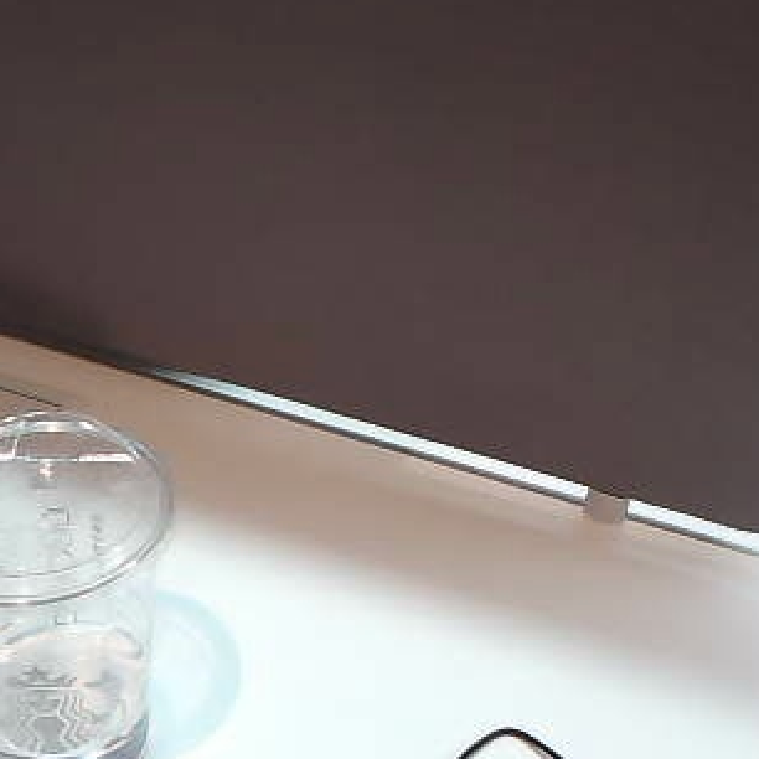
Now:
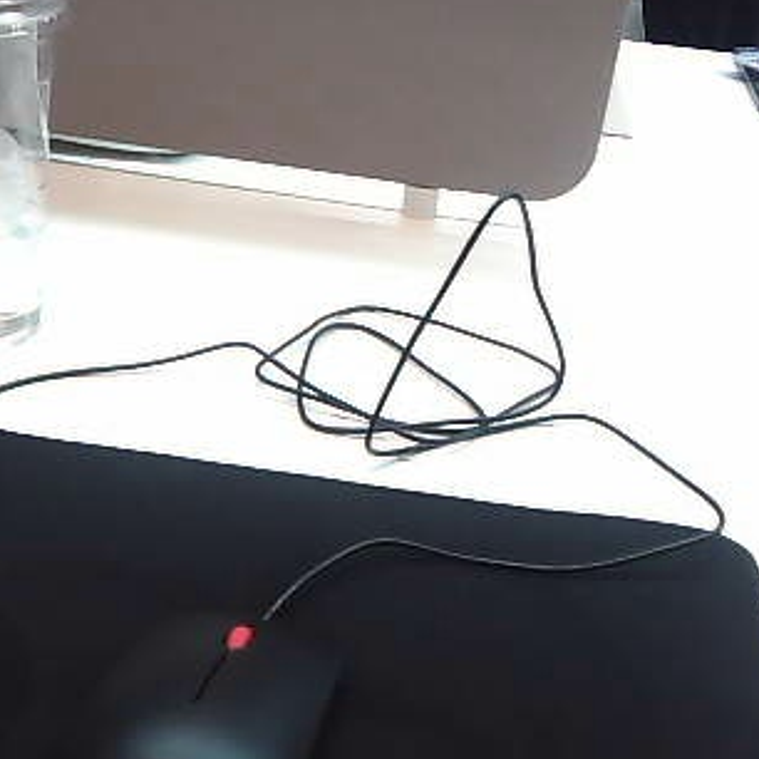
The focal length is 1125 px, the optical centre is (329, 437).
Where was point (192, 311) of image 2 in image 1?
[312, 731]
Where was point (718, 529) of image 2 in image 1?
out of view
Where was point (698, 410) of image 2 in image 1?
out of view
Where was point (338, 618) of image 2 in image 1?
out of view
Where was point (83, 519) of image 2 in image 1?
out of view
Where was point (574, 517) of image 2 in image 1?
out of view
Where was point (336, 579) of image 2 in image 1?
out of view
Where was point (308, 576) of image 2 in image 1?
out of view
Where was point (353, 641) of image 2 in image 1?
out of view
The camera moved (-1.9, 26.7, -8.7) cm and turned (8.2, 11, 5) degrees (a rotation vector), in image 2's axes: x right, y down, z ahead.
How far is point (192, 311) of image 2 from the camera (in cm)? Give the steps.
Match in image 1: (312, 731)
Lens distortion: small
Corrected for the turn = (312, 731) rotated by (-8.2, -11, -5) degrees = (121, 929)
Parallax in y = 929 - 311 = 618 px
Pixels from centre = 929 - 437 = 492 px
Depth = (focal length · move down - pixels from centre · move ahead) / parallax = (1125 · 26.7 - 492 · (-8.7)) / 618 = (30037.5 - (-4280.4)) / 618 = 34317.9 / 618 = 55.5 cm
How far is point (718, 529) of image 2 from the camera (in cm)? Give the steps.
Match in image 1: out of view, so can't triangulate
Depth ≈ 42.0 cm
